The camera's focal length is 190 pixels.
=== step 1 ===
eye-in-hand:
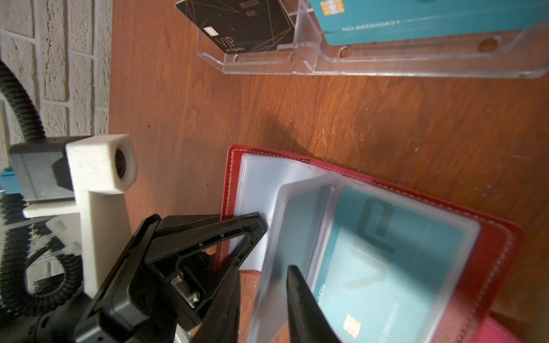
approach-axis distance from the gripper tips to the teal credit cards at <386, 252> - 1.1 centimetres
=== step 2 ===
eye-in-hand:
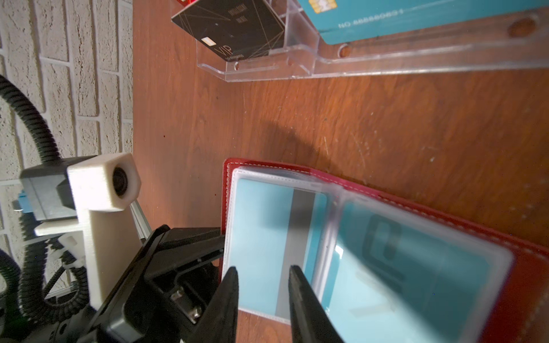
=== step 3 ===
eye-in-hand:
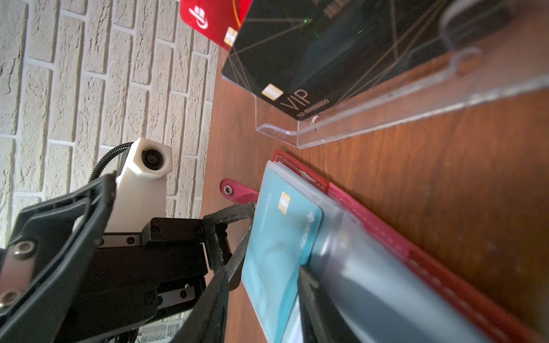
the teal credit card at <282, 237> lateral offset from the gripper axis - 1.1 centimetres to the right
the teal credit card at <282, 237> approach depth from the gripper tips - 1.6 centimetres
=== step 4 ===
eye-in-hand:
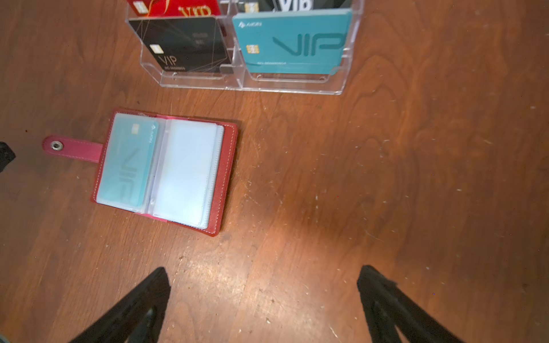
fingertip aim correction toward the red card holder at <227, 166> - 3.3 centimetres to the left and 0.5 centimetres up
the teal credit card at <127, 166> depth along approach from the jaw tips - 12.4 centimetres
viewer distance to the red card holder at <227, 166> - 18.5 centimetres
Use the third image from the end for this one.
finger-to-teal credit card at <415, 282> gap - 6.8 centimetres
